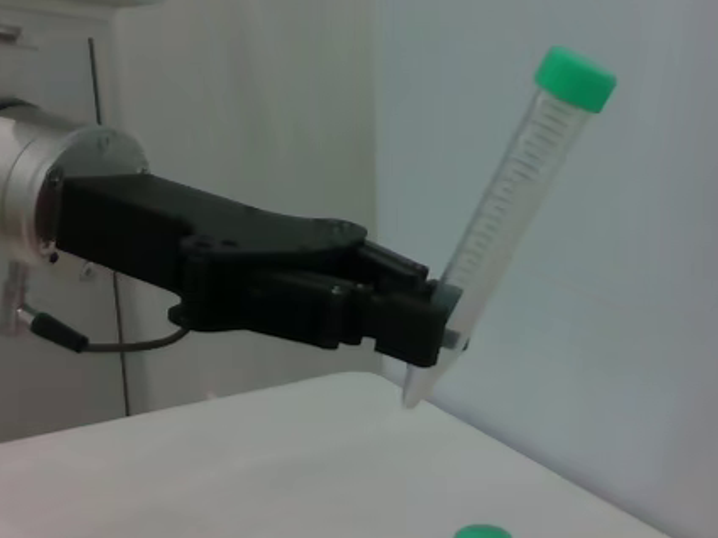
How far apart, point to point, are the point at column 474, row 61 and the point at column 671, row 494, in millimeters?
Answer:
Straight line: 331 millimeters.
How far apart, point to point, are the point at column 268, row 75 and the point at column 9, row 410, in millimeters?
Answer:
Straight line: 1162 millimeters.
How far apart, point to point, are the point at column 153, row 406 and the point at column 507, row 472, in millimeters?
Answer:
Straight line: 1523 millimeters.
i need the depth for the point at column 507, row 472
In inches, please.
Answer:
That's 28 inches.
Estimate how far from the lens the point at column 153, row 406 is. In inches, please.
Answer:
Roughly 84 inches from the viewpoint.
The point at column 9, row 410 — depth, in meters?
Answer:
2.23 meters.
